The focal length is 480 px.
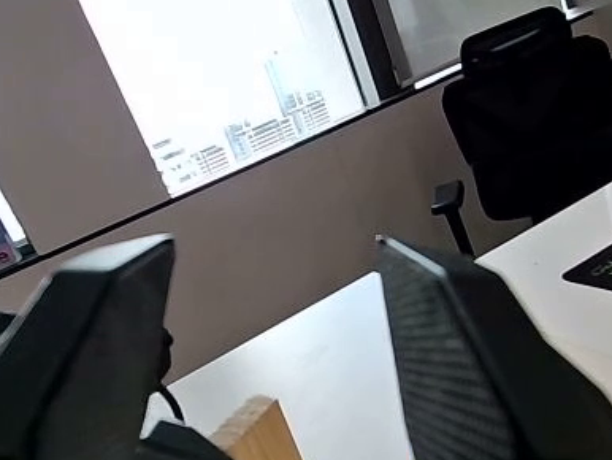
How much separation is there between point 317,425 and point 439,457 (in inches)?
21.61

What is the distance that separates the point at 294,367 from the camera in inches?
29.15

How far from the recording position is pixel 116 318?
0.07 m

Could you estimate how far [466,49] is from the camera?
175.9cm

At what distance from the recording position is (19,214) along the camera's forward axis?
1572 mm

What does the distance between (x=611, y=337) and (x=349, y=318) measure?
1.219ft

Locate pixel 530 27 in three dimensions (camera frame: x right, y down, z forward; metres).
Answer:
(0.736, -0.669, 1.680)

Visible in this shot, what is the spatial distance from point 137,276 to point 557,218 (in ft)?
3.19

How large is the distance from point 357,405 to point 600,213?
57.5 cm

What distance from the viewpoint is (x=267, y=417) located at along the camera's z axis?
0.22 meters

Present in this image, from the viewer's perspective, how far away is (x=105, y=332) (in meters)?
0.07

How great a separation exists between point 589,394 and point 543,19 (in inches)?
74.69

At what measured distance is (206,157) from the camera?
6.459 feet

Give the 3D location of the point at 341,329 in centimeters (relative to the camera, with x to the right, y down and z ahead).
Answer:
(5.8, 16.5, 80.3)

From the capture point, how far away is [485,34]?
1730 millimetres

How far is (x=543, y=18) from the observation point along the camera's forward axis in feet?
5.46

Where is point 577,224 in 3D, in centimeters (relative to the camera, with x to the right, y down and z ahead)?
(46.0, -0.9, 86.9)

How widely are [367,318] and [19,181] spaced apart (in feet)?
4.44
